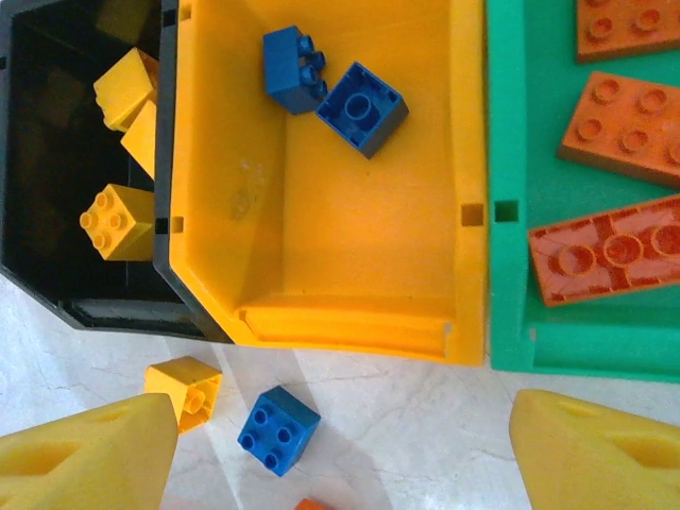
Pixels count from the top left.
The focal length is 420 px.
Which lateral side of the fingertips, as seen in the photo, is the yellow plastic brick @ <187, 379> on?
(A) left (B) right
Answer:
(A) left
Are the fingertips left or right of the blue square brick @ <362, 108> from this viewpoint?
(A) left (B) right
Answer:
(A) left
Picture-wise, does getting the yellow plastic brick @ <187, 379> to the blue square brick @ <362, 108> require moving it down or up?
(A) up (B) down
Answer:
(A) up
